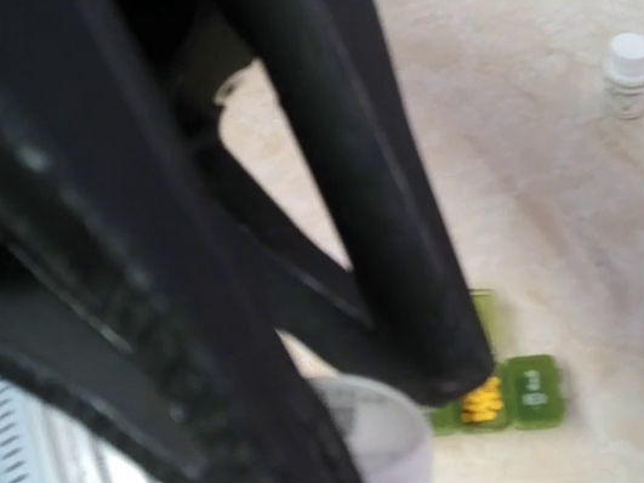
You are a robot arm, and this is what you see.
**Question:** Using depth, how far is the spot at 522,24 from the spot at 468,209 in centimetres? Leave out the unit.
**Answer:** 20.7

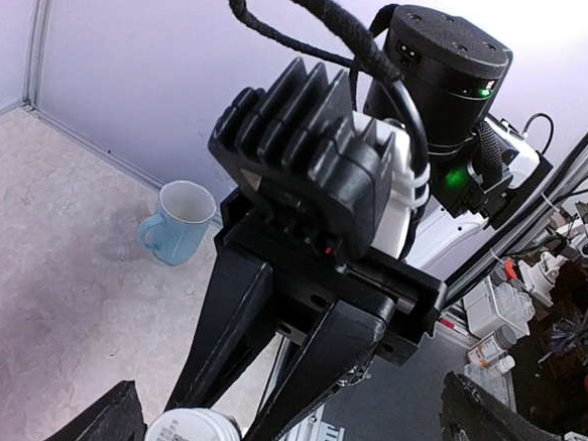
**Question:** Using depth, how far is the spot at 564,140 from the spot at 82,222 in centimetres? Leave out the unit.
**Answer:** 79.6

